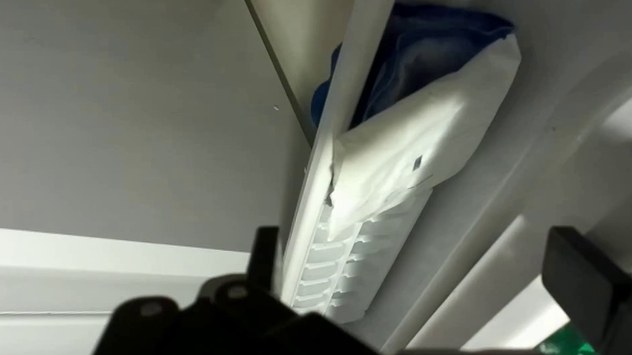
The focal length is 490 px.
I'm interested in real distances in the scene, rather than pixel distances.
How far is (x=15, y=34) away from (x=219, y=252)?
1.371 ft

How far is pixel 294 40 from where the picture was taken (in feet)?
3.966

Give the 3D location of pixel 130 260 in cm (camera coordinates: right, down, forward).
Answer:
(-22.8, 10.3, 60.1)

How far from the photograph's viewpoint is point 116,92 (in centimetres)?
73.7

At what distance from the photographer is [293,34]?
1.220 metres

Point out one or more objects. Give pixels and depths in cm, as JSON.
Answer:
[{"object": "white packet", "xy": [432, 145], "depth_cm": 31.9}, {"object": "blue bag", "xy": [421, 49], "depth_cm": 30.1}]

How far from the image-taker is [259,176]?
0.812 meters

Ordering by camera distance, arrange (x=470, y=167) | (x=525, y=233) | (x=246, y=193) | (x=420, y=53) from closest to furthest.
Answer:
(x=525, y=233) < (x=420, y=53) < (x=470, y=167) < (x=246, y=193)

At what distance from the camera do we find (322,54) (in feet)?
3.664

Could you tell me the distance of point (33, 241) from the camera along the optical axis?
520 mm

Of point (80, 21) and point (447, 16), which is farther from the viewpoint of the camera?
point (80, 21)

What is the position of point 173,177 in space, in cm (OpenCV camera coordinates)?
(-19.8, 0.1, 68.3)

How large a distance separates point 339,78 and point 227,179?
0.480 meters

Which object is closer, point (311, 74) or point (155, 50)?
point (155, 50)

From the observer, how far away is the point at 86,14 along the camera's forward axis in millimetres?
835

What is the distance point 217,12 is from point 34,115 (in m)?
0.652

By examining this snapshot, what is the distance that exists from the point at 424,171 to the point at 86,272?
447mm

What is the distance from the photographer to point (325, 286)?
538 mm
